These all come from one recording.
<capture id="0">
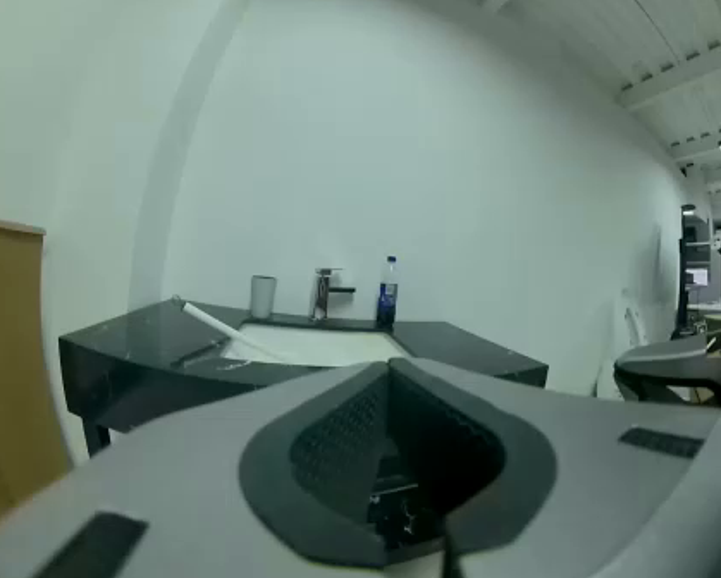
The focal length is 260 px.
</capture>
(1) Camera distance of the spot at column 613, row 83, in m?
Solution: 1.4 meters
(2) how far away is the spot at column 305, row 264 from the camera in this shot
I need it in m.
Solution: 1.0 meters
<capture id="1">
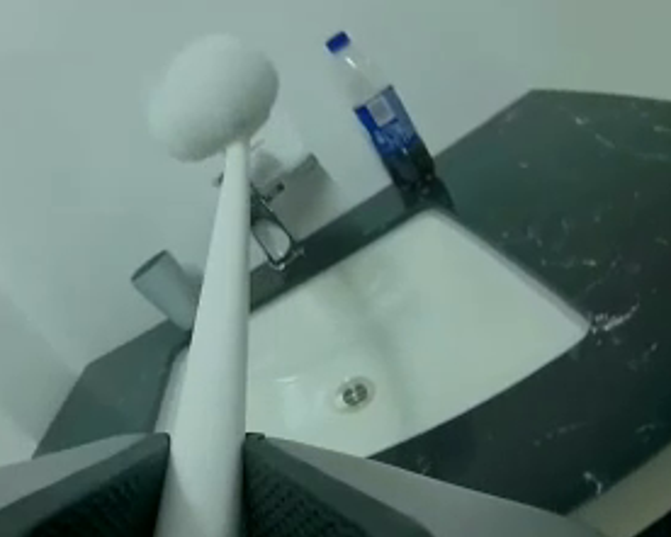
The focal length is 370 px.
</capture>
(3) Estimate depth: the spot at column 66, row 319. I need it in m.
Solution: 0.7 meters
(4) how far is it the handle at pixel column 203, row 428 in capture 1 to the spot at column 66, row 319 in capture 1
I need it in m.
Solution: 0.8 meters
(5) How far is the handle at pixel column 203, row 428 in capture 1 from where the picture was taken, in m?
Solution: 0.1 meters
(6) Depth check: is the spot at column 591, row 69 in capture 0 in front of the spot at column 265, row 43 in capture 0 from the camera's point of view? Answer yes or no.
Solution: No
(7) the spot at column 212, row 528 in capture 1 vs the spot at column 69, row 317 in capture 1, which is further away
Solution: The spot at column 69, row 317 in capture 1
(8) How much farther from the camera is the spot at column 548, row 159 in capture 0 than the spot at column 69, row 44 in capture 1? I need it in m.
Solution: 0.8 meters
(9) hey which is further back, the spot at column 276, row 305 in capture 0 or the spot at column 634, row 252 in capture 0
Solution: The spot at column 634, row 252 in capture 0
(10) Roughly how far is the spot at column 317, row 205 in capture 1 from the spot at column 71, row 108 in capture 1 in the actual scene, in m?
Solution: 0.5 meters
